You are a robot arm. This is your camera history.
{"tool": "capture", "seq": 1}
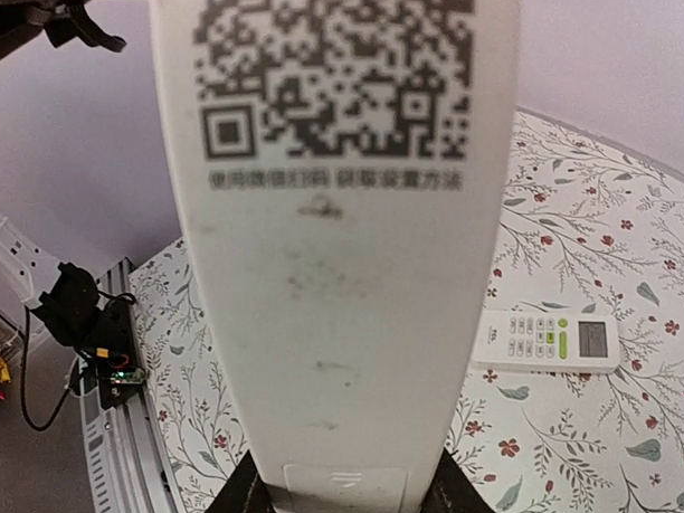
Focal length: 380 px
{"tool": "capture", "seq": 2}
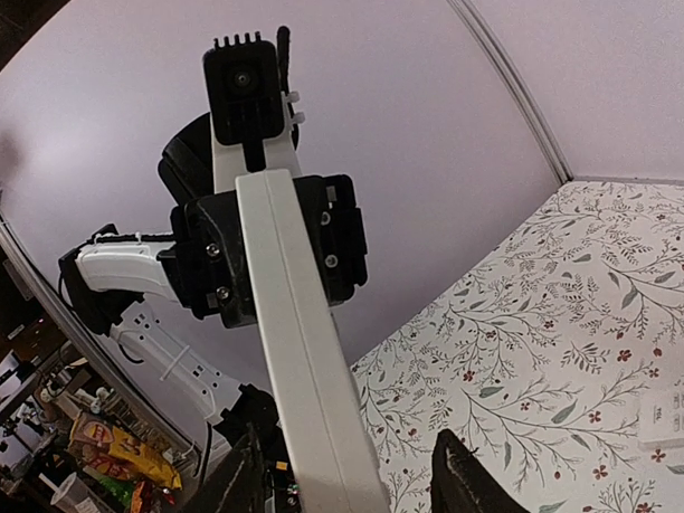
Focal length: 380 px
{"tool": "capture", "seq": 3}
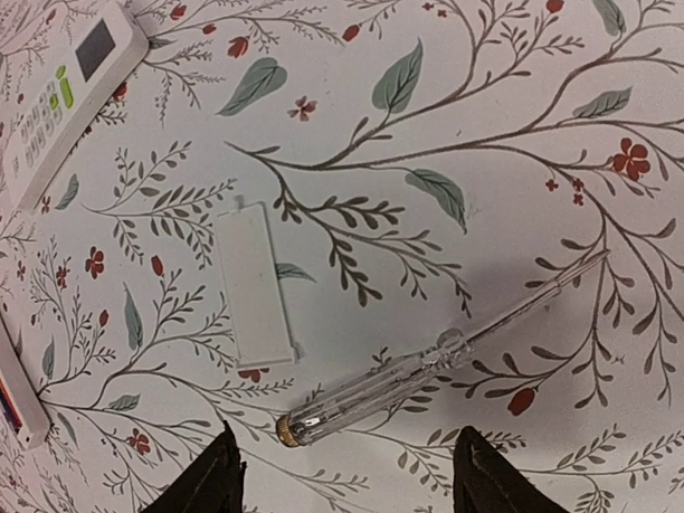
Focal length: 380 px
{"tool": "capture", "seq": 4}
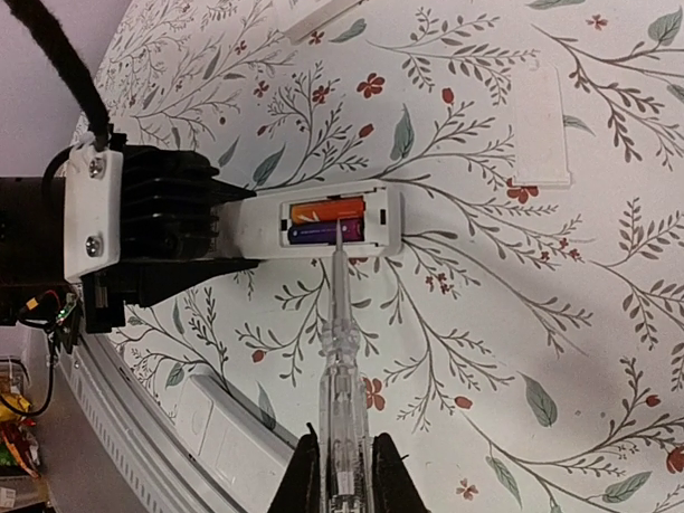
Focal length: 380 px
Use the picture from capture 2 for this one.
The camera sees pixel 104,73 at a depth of 22.3 inches.
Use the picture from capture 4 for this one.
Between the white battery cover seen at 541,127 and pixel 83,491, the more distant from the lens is pixel 83,491.
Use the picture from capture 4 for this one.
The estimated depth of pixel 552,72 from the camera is 5.9 inches.
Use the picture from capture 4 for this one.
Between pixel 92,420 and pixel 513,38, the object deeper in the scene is pixel 92,420.
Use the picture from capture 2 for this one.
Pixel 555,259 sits 21.4 inches from the camera.
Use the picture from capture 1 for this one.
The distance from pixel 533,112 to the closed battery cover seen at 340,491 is 26.1 inches.
